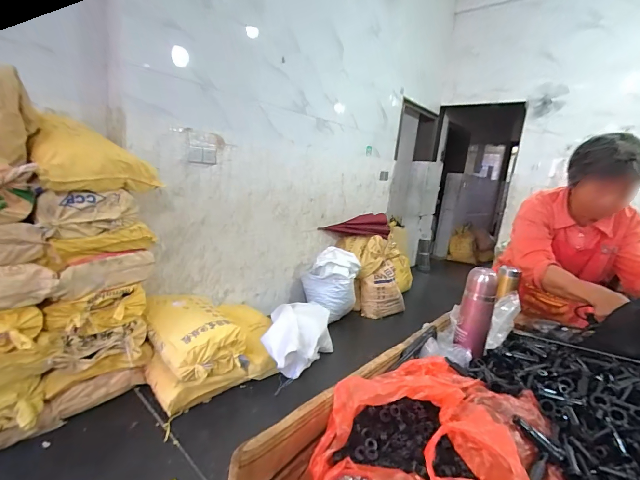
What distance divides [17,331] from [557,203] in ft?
6.345

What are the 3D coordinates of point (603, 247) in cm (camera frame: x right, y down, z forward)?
(92.7, 2.4, 108.3)

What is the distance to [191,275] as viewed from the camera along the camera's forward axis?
212.2 centimetres

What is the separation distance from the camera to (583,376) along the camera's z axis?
0.585 metres

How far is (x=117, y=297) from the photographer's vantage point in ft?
4.980

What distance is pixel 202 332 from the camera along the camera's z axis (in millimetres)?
1628

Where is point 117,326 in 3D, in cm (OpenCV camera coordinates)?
(-93.2, 40.1, 152.5)

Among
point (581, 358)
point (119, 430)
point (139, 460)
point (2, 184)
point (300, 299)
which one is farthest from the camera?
point (300, 299)

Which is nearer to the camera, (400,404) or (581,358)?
(400,404)

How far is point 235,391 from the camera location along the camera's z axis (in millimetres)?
1722

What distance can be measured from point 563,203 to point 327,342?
156.5cm

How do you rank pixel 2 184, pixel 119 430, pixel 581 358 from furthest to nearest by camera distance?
pixel 119 430, pixel 2 184, pixel 581 358

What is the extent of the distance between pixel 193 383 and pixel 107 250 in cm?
73.0

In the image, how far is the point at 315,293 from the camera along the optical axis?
2.677 m

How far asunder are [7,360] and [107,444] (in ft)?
1.696

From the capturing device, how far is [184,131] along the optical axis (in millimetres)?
1962

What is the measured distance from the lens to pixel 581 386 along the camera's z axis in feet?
1.870

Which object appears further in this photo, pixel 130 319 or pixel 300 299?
pixel 300 299

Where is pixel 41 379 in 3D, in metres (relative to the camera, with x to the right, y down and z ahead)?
(-1.113, 0.558, 1.323)

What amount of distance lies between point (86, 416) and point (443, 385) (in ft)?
5.565

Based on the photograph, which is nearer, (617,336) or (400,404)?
(400,404)

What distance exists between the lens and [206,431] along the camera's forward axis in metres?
1.463

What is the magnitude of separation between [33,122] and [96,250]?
611 mm
